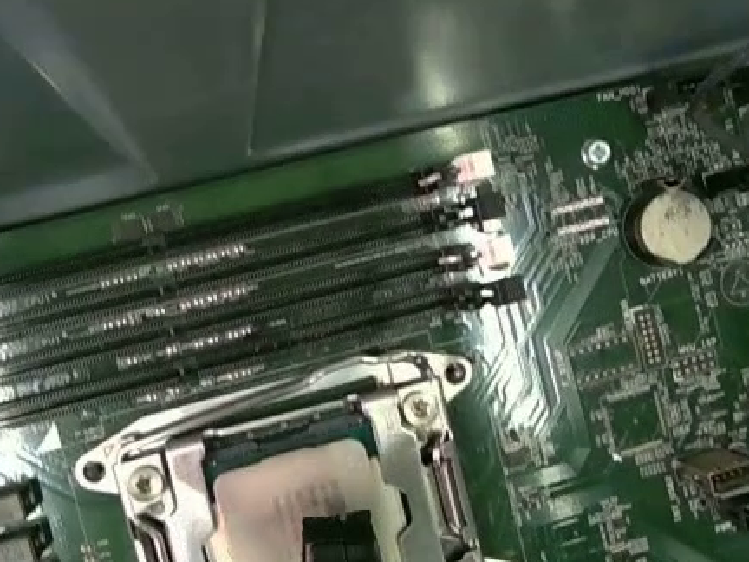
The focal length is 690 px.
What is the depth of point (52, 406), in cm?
16.8
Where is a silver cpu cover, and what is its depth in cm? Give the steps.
Position in the image: (217, 479)
Endpoints: (140, 553), (460, 475)
Span in the image = √((460 - 140)² + (553 - 475)²) = 329 px
Actual span ≈ 8.1 cm
Distance = focal length · actual span / span in the image = 690 · 8.1 / 329 = 17.0 cm
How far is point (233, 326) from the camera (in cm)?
17.2
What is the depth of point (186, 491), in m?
0.166
